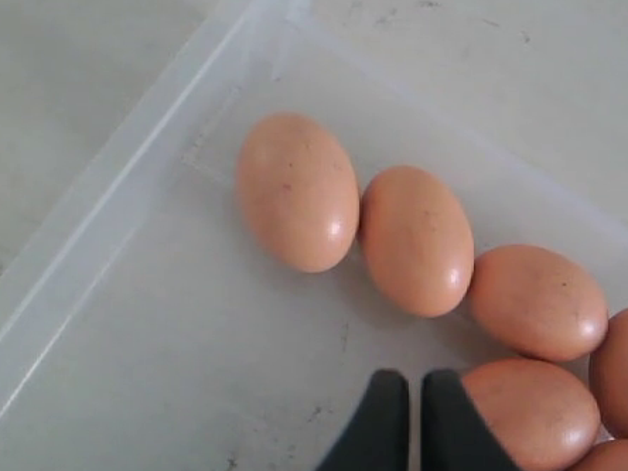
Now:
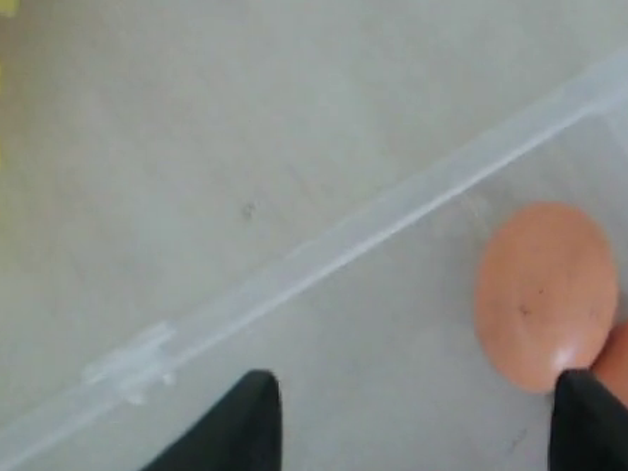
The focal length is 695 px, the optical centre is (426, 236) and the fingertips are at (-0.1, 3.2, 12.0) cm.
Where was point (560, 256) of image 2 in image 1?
[292, 136]
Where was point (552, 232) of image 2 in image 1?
[277, 126]
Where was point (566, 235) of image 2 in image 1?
[289, 123]
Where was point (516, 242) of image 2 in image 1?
[255, 145]
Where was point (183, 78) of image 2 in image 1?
out of view
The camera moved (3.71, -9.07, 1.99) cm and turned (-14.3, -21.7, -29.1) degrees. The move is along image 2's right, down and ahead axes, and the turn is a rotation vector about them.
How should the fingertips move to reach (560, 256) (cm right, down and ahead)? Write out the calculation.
Same point in image 1: (292, 136)
Lens distortion: small
With the camera's turn undone = (292, 136) rotated by (14.3, 21.7, 29.1) degrees = (668, -38)
Parallax in y = -38 - 256 = -294 px
Pixels from centre = -38 - 236 = -274 px
Depth = (focal length · move down - pixels from centre · move ahead) / parallax = (695 · (-9.07) - (-274) · 1.99) / (-294) = (-6303.65 - (-545.26)) / (-294) = -5758.39 / (-294) = 19.6 cm
Right of the camera = (x - centre x) · depth / focal length = (560 - 426) · 19.6 / 695 = 3.8 cm
Down from the camera = (y - centre y) · depth / focal length = (256 - 236) · 19.6 / 695 = 0.6 cm
From the fingertips = (right, down, depth) - fingertips = (3.8, 0.6, 19.6) - (-0.1, 3.2, 12.0) = (3.9, -2.6, 7.6) cm
Is that point where the fingertips would close? no
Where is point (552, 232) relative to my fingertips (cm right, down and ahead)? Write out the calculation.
Same point in image 1: (277, 126)
Lens distortion: small
With the camera's turn undone = (277, 126) rotated by (14.3, 21.7, 29.1) degrees = (659, -56)
Parallax in y = -56 - 232 = -288 px
Pixels from centre = -56 - 236 = -292 px
Depth = (focal length · move down - pixels from centre · move ahead) / parallax = (695 · (-9.07) - (-292) · 1.99) / (-288) = (-6303.65 - (-581.08)) / (-288) = -5722.57 / (-288) = 19.9 cm
Right of the camera = (x - centre x) · depth / focal length = (552 - 426) · 19.9 / 695 = 3.6 cm
Down from the camera = (y - centre y) · depth / focal length = (232 - 236) · 19.9 / 695 = -0.1 cm
From the fingertips = (right, down, depth) - fingertips = (3.6, -0.1, 19.9) - (-0.1, 3.2, 12.0) = (3.7, -3.3, 7.9) cm
Is that point where the fingertips would close? no
